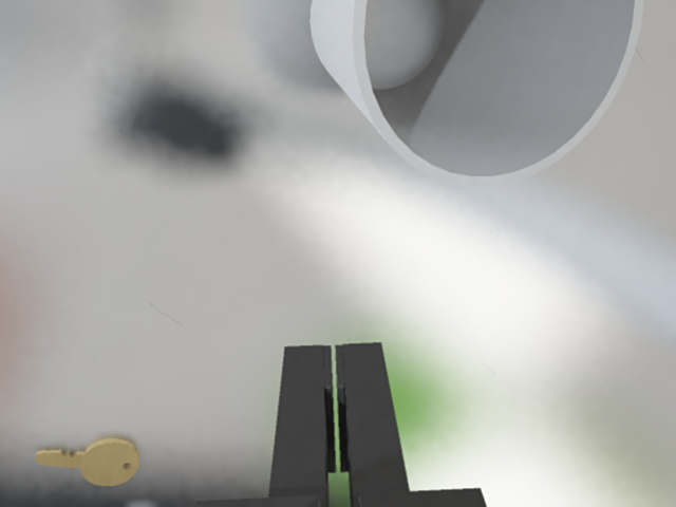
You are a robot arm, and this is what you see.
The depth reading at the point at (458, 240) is 29 centimetres.
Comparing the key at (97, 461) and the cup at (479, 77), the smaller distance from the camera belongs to the cup.
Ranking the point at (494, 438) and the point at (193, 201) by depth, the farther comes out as the point at (494, 438).
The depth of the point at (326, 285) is 27 centimetres.
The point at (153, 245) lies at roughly 24 centimetres from the camera.
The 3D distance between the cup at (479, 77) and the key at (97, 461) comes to 24 centimetres.
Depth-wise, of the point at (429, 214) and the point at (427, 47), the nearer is the point at (427, 47).
